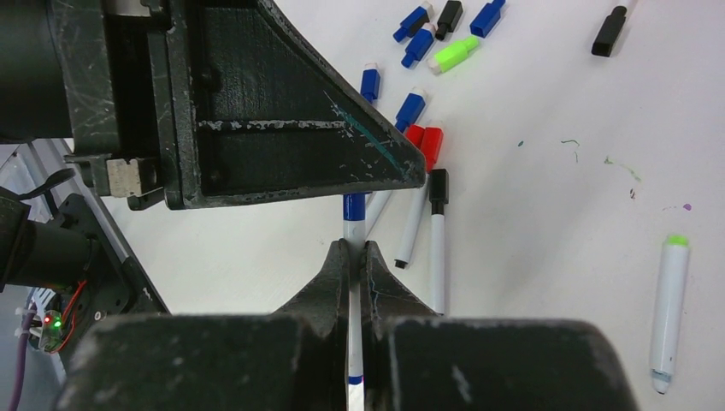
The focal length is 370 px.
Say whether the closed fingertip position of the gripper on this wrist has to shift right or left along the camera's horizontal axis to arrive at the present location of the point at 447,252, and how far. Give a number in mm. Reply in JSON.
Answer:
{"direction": "right", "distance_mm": 62}

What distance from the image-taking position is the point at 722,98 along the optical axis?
0.219m

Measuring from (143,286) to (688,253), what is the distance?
0.427 m

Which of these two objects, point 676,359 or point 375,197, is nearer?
point 676,359

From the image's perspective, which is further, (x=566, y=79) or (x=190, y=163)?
(x=566, y=79)

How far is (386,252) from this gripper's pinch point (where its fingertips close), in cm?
12.5

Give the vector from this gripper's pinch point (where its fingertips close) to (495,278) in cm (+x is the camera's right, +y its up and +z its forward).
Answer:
(8.8, -2.9, 8.7)

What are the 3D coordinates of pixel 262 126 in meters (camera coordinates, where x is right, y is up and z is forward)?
(-0.031, 0.025, 0.117)

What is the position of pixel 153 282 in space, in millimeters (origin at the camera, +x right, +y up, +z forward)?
(-202, -74, 358)

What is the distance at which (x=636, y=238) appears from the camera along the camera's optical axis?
0.700ft

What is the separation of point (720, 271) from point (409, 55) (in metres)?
0.250

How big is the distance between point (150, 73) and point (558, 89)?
0.258 m

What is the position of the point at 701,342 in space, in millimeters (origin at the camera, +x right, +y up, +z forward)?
(175, -69, 188)

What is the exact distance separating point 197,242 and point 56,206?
0.266 meters

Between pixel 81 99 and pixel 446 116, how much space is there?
246 mm

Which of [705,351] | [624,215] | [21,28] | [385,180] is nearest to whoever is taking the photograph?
[21,28]

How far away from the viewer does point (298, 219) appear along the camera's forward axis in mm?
313

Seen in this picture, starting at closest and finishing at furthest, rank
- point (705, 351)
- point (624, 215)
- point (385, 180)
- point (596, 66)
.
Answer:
point (385, 180) < point (705, 351) < point (624, 215) < point (596, 66)

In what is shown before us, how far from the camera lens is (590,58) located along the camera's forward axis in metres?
0.258

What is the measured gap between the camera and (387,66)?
1.077ft

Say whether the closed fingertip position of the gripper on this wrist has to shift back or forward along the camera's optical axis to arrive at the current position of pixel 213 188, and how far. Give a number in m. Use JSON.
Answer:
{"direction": "back", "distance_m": 0.039}

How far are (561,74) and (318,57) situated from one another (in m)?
0.219

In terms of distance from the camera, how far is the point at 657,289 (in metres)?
0.202

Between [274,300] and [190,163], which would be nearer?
[190,163]

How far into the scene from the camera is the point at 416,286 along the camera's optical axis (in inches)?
10.06

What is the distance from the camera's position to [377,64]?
1.094 ft

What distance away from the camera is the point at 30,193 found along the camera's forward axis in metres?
0.485
